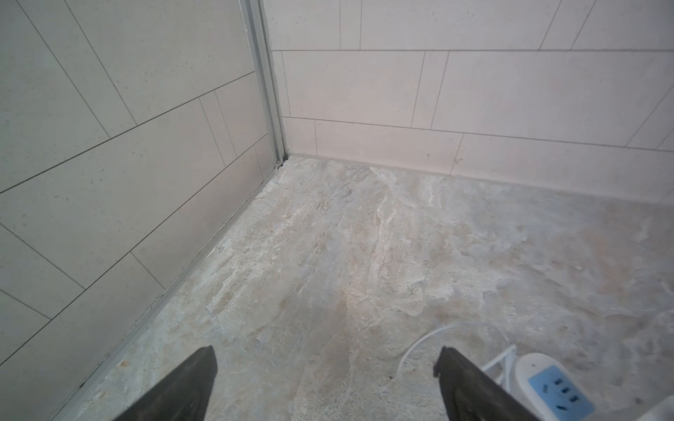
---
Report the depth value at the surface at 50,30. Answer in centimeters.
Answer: Approx. 22.9cm
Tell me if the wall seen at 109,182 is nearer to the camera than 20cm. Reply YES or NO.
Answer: NO
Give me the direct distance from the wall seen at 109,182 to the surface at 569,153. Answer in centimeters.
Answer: Approx. 71.4cm
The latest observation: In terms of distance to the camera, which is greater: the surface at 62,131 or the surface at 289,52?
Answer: The surface at 289,52
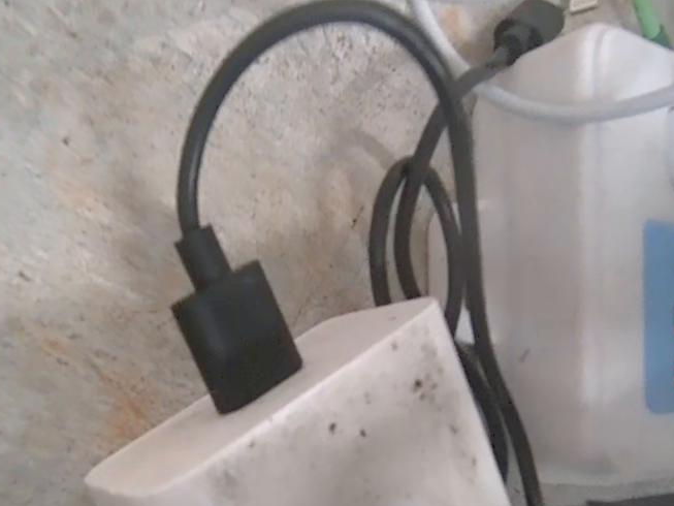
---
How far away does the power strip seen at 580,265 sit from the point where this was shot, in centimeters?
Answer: Approx. 12.9cm
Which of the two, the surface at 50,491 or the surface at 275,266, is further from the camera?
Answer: The surface at 275,266
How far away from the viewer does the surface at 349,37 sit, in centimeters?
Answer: Approx. 14.4cm
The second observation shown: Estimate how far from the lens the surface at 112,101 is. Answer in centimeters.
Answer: Approx. 11.3cm
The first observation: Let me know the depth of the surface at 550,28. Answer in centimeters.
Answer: Approx. 33.7cm
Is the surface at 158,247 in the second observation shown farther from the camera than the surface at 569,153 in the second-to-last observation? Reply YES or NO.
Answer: NO
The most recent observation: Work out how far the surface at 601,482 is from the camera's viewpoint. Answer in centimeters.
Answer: Approx. 12.6cm
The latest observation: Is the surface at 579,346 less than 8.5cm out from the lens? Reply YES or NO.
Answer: NO
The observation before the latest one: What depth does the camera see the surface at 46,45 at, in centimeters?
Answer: Approx. 22.7cm
